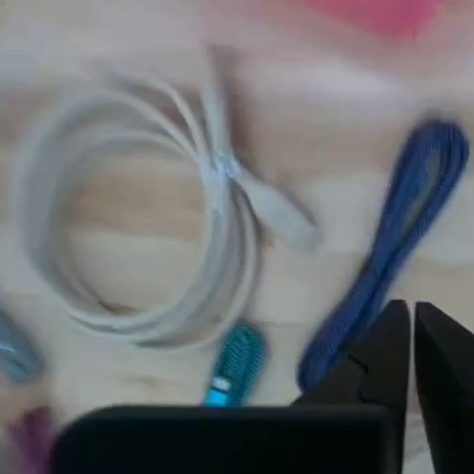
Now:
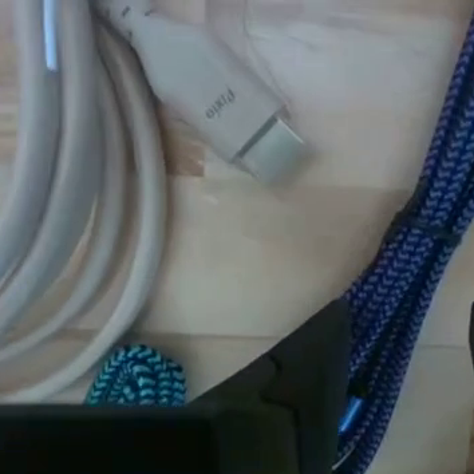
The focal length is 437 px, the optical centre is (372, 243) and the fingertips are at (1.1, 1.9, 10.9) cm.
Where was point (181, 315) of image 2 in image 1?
[263, 312]
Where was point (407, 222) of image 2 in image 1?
[365, 271]
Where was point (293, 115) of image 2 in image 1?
[313, 219]
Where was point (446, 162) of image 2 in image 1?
[380, 245]
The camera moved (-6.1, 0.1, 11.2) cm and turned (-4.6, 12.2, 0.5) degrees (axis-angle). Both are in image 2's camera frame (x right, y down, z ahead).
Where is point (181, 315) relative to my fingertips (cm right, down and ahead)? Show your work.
Same point in image 1: (263, 312)
Lens distortion: small
With the camera's turn undone = (263, 312) rotated by (4.6, -12.2, -0.5) degrees = (159, 282)
Shift in y = 282 - 315 = -33 px
Pixels from centre = 282 - 243 = 39 px
Depth = (focal length * move down - pixels from centre * move ahead) / shift = (437 * 0.1 - 39 * 11.2) / (-33) = (43.7 - 436.8) / (-33) = -393.1 / (-33) = 11.9 cm
Right of the camera = (x - centre x) * depth / focal length = (181 - 372) * 11.9 / 437 = -5.2 cm
Down from the camera = (y - centre y) * depth / focal length = (315 - 243) * 11.9 / 437 = 2.0 cm
Offset = (right, down, depth) - fingertips = (-5.2, 2.0, 11.9) - (1.1, 1.9, 10.9) = (-6.3, 0.1, 1.0) cm
Would closing now pinch that exact spot? no
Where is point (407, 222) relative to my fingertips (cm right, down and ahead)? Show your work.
Same point in image 1: (365, 271)
Lens distortion: small
With the camera's turn undone = (365, 271) rotated by (4.6, -12.2, -0.5) degrees = (270, 236)
Shift in x = 270 - 407 = -137 px
Pixels from centre = 270 - 372 = -102 px
Depth = (focal length * move right - pixels from centre * move ahead) / shift = (437 * (-6.1) - (-102) * 11.2) / (-137) = (-2665.7 - (-1142.4)) / (-137) = -1523.3 / (-137) = 11.1 cm
Right of the camera = (x - centre x) * depth / focal length = (407 - 372) * 11.1 / 437 = 0.9 cm
Down from the camera = (y - centre y) * depth / focal length = (222 - 243) * 11.1 / 437 = -0.5 cm
Offset = (right, down, depth) - fingertips = (0.9, -0.5, 11.1) - (1.1, 1.9, 10.9) = (-0.2, -2.4, 0.2) cm
Would closing now pinch that exact spot? no
